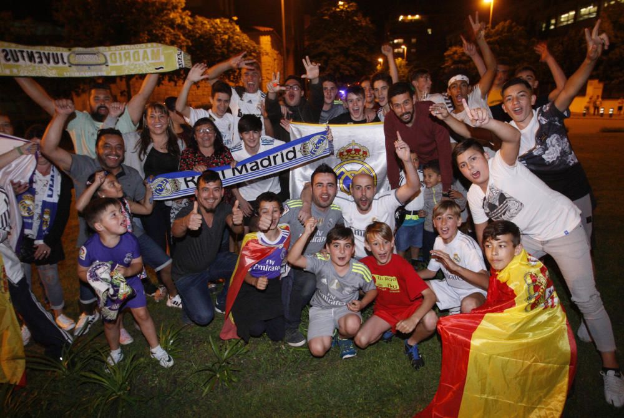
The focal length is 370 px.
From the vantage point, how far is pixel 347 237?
3.90 meters

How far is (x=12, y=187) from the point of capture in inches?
151

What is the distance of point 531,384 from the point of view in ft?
9.34

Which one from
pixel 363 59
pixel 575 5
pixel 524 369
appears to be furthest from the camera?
pixel 575 5

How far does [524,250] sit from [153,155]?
14.8 ft

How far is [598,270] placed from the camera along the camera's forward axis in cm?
534

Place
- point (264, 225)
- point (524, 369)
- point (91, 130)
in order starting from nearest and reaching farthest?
point (524, 369), point (264, 225), point (91, 130)

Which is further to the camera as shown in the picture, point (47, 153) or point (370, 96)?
point (370, 96)

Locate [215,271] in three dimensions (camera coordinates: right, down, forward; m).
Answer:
(-1.24, 0.80, 4.79)

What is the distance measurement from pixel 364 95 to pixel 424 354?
4052mm

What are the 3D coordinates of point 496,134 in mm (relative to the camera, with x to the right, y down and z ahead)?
(1526, -615, 3094)

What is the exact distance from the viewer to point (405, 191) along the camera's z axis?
14.5ft

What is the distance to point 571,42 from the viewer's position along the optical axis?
37781mm

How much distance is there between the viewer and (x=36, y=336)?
12.2ft

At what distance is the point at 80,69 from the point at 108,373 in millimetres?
3813

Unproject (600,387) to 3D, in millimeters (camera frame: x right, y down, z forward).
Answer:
(2573, 1586, 3332)

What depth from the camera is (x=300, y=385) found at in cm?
367

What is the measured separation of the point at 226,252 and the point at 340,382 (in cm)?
226

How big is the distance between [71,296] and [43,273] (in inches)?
40.5

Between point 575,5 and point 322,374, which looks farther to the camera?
point 575,5

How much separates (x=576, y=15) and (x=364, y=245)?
63.1 metres

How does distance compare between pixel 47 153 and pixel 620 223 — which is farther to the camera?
pixel 620 223

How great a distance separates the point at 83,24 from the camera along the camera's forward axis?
15781 mm
